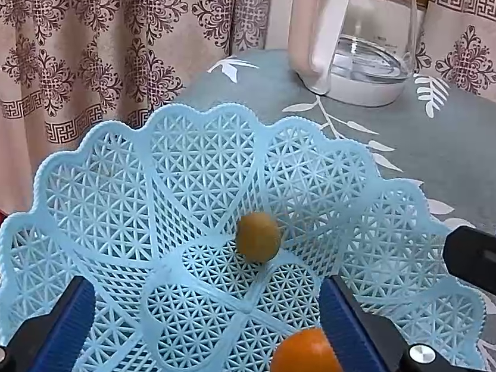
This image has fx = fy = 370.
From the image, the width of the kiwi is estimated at 26 millimeters.
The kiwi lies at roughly 195 millimeters from the camera.
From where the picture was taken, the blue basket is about 207 millimeters away.
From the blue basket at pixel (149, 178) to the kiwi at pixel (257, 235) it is 68 millimeters.
